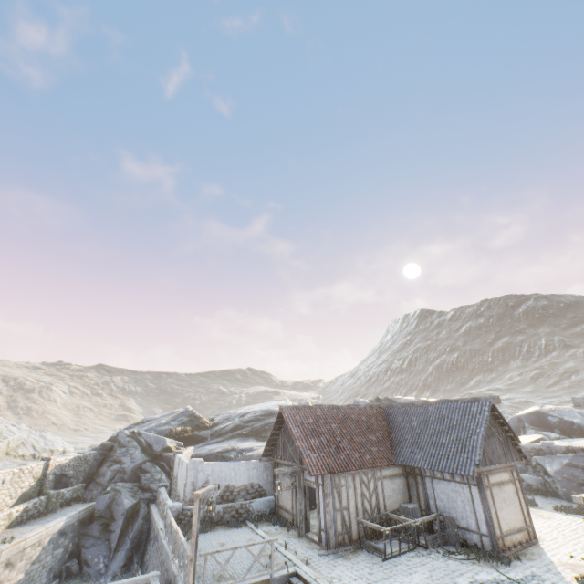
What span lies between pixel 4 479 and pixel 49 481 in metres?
3.90

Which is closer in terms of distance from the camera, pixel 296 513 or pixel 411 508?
pixel 411 508

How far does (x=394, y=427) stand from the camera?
58.6ft

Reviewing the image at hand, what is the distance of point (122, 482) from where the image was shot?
71.4 feet

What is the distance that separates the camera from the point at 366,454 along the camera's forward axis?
15492 mm

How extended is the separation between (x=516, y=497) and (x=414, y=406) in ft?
19.0

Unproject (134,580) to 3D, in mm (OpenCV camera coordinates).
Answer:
(-6094, 11181, 11305)

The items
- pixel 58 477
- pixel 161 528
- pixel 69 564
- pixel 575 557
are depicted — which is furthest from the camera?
pixel 58 477

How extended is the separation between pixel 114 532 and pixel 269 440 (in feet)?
40.4

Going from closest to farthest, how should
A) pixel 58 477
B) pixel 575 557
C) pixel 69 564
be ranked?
pixel 575 557, pixel 69 564, pixel 58 477

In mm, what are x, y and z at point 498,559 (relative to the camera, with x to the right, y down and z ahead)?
(8107, 10505, 11453)

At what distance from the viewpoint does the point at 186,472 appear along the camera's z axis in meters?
17.9

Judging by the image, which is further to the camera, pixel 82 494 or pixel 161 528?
pixel 82 494

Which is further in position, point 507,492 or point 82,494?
point 82,494

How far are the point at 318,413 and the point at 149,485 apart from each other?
48.1 ft

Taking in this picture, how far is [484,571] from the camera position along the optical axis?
35.4ft

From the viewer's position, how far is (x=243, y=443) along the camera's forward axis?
2781 centimetres

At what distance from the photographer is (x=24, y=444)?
26.0 m

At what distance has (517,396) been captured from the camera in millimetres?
58781

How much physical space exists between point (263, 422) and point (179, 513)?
54.7 feet

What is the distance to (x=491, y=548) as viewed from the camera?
1198cm

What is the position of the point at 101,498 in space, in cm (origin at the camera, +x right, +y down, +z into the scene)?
(-1316, 1430, 2020)

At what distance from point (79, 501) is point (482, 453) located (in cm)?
2707
